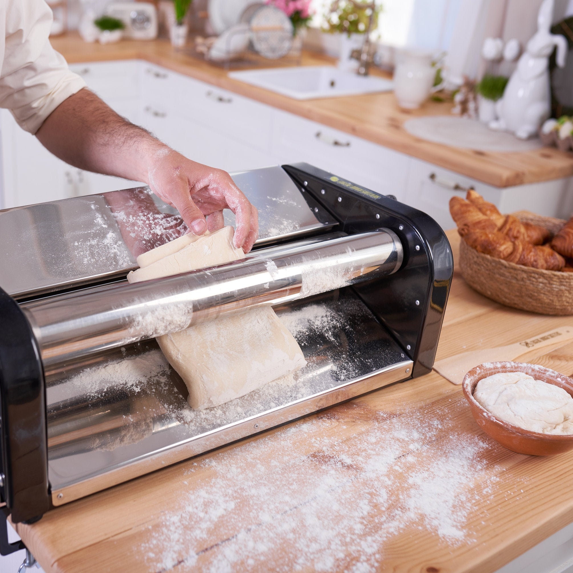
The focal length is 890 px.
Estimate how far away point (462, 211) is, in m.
1.344
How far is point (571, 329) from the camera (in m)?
1.267
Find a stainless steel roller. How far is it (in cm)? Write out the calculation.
Position in the image: (204, 293)
Endpoints: (37, 334), (400, 247)
Size in the image = sqrt((400 - 37)^2 + (334 - 247)^2) = 373 px
Physical size: about 40.5 cm
Distance = focal length * physical size / size in the image = 890 * 40.5 / 373 = 96.6 cm
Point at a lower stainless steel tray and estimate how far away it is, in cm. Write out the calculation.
Position in the image: (160, 419)
Endpoints: (49, 445), (392, 339)
Size in the image = sqrt((392 - 49)^2 + (445 - 339)^2) = 359 px
Physical size: about 40.7 cm
Distance = focal length * physical size / size in the image = 890 * 40.7 / 359 = 100.9 cm
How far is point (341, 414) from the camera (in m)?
1.065
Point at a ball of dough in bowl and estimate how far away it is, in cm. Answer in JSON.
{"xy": [530, 404], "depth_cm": 101.7}
